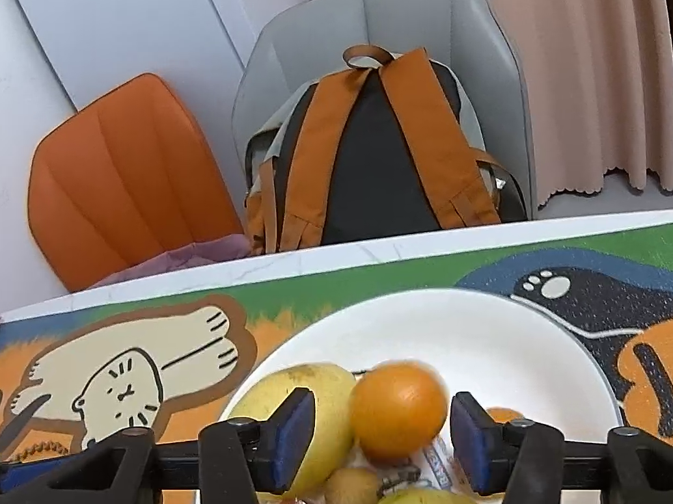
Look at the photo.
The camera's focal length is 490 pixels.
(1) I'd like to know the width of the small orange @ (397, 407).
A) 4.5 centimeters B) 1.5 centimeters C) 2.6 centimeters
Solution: A)
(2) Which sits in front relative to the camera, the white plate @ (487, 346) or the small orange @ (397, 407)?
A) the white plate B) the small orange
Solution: B)
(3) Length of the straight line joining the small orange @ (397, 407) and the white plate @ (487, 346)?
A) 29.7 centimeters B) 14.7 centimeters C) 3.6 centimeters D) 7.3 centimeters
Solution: D)
